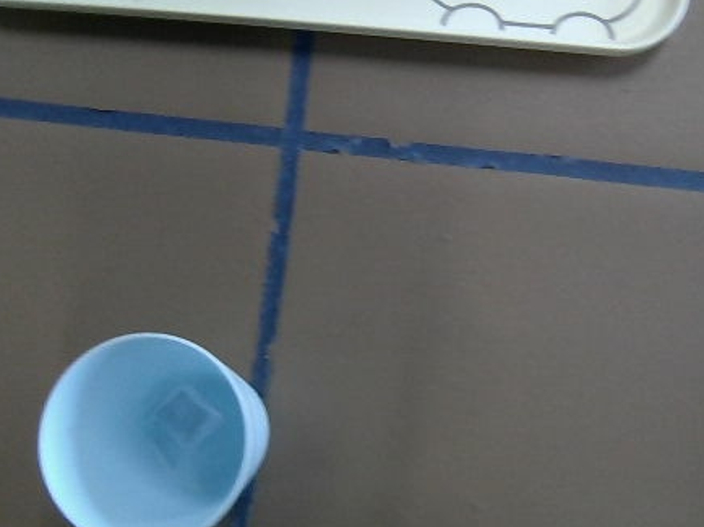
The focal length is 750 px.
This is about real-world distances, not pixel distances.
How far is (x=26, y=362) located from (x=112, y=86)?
14.2cm

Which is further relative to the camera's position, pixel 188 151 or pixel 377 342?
pixel 188 151

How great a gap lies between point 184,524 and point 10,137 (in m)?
0.217

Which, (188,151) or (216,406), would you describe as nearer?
(216,406)

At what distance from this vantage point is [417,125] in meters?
0.372

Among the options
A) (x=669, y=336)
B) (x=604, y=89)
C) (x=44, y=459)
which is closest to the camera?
(x=44, y=459)

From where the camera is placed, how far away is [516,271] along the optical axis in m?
0.355

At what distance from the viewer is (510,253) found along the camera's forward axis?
1.170ft

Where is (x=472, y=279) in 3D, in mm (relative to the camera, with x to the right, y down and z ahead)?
(58, 8, 356)

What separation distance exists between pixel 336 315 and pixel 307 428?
0.181 feet

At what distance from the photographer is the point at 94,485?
0.297 metres

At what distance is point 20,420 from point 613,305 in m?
0.286

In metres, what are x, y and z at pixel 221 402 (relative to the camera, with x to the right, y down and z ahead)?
(-0.060, 0.065, 0.348)

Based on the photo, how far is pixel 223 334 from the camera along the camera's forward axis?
361 millimetres

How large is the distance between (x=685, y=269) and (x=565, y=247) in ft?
0.190

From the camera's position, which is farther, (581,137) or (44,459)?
(581,137)

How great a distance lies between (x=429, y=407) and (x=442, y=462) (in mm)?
26

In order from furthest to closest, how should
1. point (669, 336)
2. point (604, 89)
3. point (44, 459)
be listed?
point (604, 89) → point (669, 336) → point (44, 459)

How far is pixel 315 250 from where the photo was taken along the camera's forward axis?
0.365 m

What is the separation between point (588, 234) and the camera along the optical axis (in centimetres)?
35.5

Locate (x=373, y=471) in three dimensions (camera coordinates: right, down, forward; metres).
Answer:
(0.010, 0.096, 0.343)

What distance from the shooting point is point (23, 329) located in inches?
14.57

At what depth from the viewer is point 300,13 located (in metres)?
0.386
